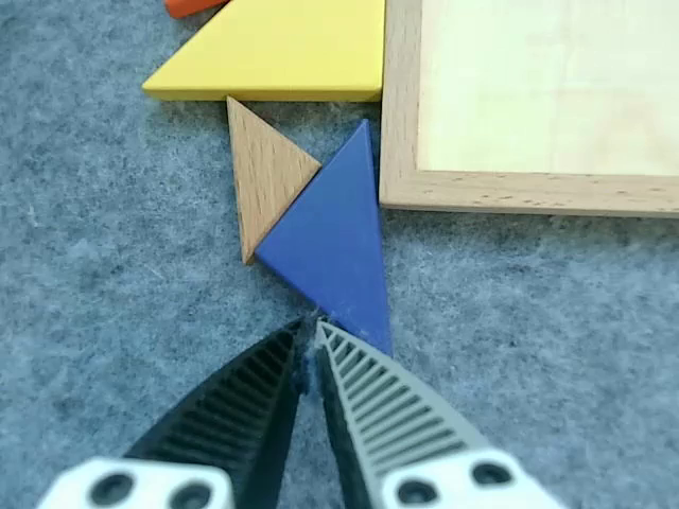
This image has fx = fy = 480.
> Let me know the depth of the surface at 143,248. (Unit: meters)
0.141 meters
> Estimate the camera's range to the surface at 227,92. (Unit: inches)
5.3 inches
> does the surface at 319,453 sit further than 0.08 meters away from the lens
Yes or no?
yes
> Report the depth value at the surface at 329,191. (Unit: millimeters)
129 millimeters
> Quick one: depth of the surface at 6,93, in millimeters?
149 millimeters
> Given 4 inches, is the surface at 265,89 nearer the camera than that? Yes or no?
no
